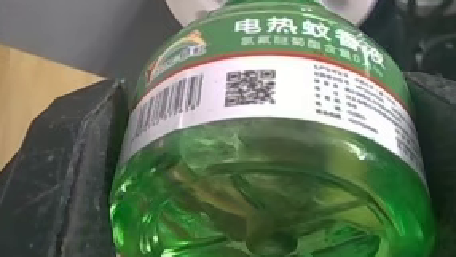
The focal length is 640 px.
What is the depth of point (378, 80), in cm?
8.2
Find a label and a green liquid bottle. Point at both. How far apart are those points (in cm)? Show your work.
Label: at (279, 85), depth ≈ 7.6 cm
Green liquid bottle: at (271, 200), depth ≈ 7.8 cm
Difference across the image ≈ 1.4 cm
Depth difference = 7.8 - 7.6 = 0.2 cm
Straight-line distance = √(difference across the image² + depth difference²) = √(1.4² + 0.2²) = 1.4 cm
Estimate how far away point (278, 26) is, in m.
0.084
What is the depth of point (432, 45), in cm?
34.6
